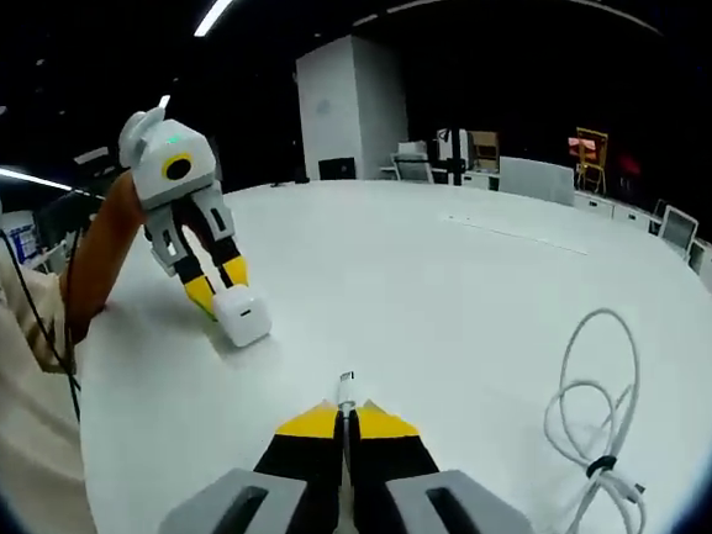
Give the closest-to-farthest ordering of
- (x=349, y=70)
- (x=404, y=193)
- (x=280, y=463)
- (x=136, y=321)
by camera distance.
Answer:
(x=280, y=463), (x=136, y=321), (x=404, y=193), (x=349, y=70)

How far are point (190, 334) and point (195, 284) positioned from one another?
46 mm

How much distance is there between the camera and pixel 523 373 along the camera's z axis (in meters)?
0.13

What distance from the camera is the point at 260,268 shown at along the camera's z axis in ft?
1.05

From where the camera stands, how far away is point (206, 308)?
0.19 meters

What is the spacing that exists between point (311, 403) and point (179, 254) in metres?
0.17

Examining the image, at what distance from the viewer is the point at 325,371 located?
154 millimetres

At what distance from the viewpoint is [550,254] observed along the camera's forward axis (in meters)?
0.31

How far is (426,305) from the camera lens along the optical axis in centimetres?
21.9

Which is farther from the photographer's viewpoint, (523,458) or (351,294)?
(351,294)

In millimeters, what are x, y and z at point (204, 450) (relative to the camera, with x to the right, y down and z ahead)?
(-79, 96, 95)

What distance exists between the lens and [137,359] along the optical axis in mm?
155

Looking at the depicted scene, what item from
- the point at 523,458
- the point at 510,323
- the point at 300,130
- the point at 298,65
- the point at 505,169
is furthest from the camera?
the point at 300,130

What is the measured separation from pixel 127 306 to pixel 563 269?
1.879 ft

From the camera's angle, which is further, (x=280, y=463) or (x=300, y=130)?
(x=300, y=130)

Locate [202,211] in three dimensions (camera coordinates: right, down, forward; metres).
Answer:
(-0.140, -0.053, 0.208)

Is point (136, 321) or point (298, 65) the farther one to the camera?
point (298, 65)

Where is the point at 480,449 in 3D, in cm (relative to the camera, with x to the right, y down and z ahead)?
(6.2, 8.7, 9.4)

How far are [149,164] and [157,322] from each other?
16.1 cm

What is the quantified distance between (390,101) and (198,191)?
11.186ft

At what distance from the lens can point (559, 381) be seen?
0.391 ft

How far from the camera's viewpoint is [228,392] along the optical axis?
5.33 inches

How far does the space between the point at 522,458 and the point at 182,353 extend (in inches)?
9.48
